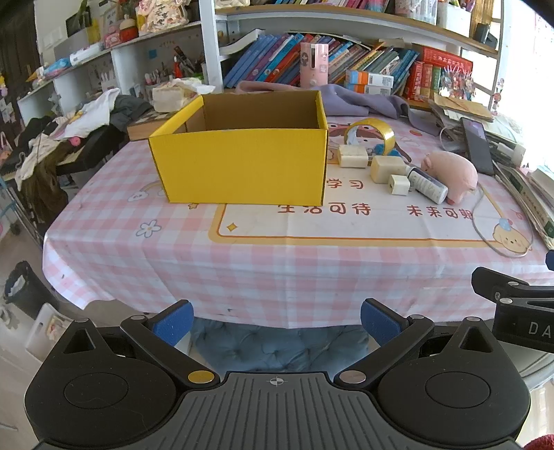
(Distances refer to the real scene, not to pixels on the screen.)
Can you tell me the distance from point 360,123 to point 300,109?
11.5 centimetres

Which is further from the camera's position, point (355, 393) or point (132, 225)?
point (132, 225)

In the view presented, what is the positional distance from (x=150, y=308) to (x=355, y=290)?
1.224 ft

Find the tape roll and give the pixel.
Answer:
(376, 134)

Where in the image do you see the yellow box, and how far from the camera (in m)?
[242, 165], 0.318 m

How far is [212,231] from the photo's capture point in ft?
1.084

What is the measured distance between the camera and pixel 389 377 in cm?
5.7

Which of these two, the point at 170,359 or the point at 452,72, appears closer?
the point at 170,359

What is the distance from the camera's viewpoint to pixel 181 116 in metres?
0.367

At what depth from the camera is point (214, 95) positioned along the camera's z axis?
17.15 inches

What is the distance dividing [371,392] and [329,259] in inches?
9.43

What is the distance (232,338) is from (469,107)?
1.079 m

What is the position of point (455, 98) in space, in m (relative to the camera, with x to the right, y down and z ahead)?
(0.528, -0.421, 0.548)

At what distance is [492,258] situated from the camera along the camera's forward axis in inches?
10.97

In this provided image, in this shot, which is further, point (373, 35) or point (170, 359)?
point (373, 35)

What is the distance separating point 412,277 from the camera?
29.6cm

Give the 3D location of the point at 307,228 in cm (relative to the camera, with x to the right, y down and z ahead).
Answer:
(3.7, -1.4, 32.8)

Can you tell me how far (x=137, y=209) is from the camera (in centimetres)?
36.9

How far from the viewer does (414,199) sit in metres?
0.369
